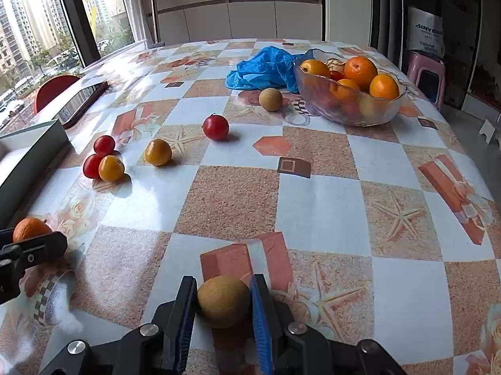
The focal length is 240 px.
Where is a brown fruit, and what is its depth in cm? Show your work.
Position in the image: (224, 301)
Edge pixels: (218, 275), (232, 327)
Apparent size = √((232 − 218)² + (327 − 275)²) = 54 px
Physical size ≈ 2.5 cm
Depth = focal length × physical size / apparent size = 240 × 2.5 / 54 = 11.1 cm
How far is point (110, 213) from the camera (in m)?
0.177
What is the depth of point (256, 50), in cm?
40.0
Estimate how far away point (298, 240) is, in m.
0.143
